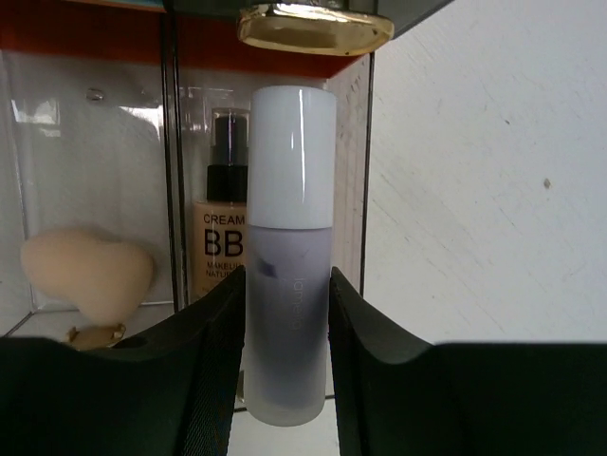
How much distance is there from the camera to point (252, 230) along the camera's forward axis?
0.129 meters

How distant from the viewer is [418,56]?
0.724 feet

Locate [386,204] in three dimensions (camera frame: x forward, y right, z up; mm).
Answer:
(232, 52, 18)

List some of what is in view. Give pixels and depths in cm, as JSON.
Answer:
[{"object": "gold knob", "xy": [314, 26], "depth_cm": 9.1}, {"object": "frosted lilac bottle", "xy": [287, 237], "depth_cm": 12.3}, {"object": "foundation bottle", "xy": [224, 249], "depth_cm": 17.3}]

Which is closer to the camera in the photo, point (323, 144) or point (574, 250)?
point (323, 144)

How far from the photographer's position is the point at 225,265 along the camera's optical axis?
17.5 centimetres

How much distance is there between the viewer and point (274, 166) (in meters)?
0.121

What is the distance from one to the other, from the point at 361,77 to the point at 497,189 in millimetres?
120

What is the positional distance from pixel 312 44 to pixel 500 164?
0.641 feet

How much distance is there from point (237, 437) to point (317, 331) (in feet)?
0.482

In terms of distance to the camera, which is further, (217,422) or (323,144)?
(323,144)

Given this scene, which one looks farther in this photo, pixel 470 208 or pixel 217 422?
pixel 470 208

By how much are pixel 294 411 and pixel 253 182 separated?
83 mm

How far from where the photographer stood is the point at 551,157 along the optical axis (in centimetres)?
25.6

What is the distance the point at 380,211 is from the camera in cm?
23.2

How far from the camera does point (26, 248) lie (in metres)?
0.164

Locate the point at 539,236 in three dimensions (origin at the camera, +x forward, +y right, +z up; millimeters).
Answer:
(266, 170, -2)

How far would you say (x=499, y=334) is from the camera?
27.3cm
